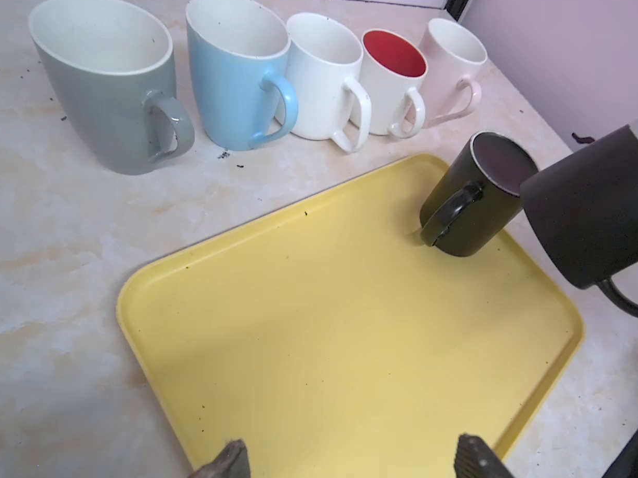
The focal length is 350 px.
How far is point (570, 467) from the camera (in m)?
0.30
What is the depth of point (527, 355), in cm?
34.8
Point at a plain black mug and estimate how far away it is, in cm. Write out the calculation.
Position in the image: (474, 204)
Endpoints: (444, 174), (509, 221)
Span in pixels = √((509 − 444)² + (221 − 174)²) = 80 px
True span ≈ 7.2 cm
Depth = focal length × true span ÷ span in pixels = 350 × 7.2 ÷ 80 = 31.5 cm
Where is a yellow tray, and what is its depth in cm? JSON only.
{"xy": [334, 344], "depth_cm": 28.7}
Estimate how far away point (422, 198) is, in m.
0.41
